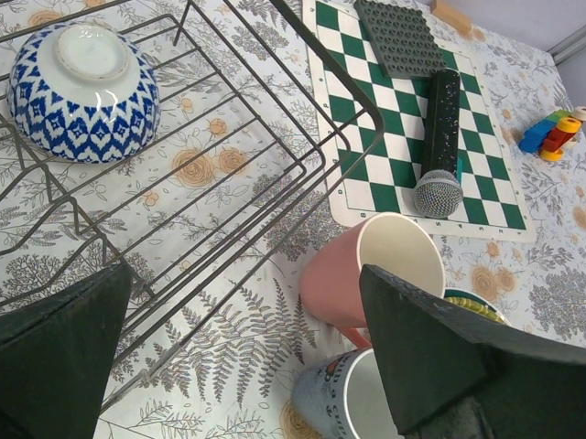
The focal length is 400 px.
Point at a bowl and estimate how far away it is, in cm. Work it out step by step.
Pixel: (82, 95)
Endpoints: (7, 92), (157, 92)
Size in the image = 157 − 7 = 150 px
Actual size ≈ 10.5 cm
Depth = focal length × actual size / size in the image = 400 × 10.5 / 150 = 28.0 cm
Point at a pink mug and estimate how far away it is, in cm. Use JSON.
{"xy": [387, 242], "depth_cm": 31.9}
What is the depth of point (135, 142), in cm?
30.9
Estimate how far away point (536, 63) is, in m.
0.727
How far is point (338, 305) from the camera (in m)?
0.303
